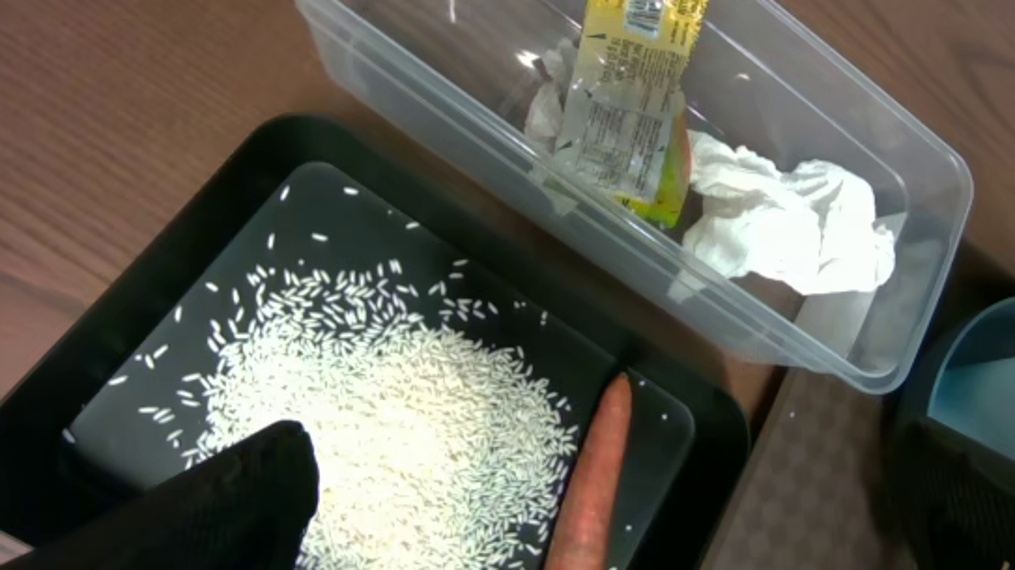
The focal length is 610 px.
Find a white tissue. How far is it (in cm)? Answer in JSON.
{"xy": [786, 227], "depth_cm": 30.7}
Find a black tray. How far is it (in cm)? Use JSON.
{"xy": [303, 154], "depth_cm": 28.7}
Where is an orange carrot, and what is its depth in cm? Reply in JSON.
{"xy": [582, 514], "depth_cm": 28.3}
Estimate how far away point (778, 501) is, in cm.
33.5
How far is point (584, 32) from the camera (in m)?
0.274
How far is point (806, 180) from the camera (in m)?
0.323
